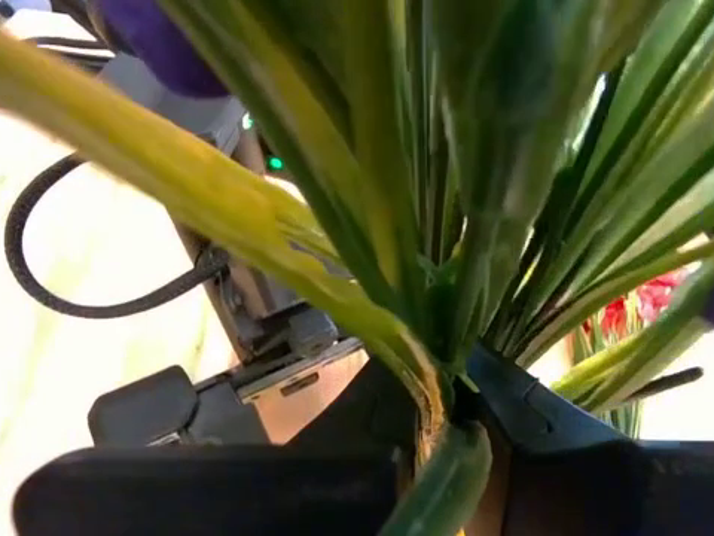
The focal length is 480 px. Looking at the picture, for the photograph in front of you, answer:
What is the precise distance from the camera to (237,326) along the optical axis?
0.228 m

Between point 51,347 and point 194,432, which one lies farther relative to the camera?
point 51,347

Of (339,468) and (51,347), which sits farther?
(51,347)

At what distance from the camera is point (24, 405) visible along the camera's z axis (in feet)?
0.905

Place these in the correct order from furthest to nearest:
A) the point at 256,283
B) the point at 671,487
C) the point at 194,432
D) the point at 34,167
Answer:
the point at 34,167 → the point at 256,283 → the point at 194,432 → the point at 671,487

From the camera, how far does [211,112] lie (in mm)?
186

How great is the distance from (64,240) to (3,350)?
0.295 ft

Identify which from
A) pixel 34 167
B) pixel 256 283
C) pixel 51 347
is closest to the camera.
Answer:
pixel 256 283

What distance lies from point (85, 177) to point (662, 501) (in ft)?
1.462

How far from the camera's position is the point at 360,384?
0.074 meters

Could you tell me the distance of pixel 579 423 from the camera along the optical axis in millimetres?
61

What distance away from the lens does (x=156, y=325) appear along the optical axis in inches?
12.52

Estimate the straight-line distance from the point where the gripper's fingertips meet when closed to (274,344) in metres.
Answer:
0.133

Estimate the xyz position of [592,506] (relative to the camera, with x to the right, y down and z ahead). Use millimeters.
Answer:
(20, 20, 39)

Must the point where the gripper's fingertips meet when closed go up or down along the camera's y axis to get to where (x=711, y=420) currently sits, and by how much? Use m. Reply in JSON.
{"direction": "down", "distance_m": 0.089}

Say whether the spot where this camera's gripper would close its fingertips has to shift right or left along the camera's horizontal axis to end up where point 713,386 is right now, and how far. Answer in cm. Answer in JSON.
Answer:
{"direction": "right", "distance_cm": 24.6}

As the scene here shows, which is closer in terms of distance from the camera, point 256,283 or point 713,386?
point 256,283

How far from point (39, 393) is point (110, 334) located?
48mm

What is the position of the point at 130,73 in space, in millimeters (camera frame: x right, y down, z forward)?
(-89, -77, 196)

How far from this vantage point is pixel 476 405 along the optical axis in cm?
7.1

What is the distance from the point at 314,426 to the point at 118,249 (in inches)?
13.24

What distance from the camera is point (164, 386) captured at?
7.78 inches

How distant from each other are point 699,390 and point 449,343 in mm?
349

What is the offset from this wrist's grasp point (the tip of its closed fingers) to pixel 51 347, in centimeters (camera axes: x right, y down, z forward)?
(-20.0, 3.0, 19.2)

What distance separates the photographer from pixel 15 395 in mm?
279

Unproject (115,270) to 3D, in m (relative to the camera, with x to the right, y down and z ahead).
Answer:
(-0.165, 0.001, 0.343)

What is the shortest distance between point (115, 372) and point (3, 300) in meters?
0.093
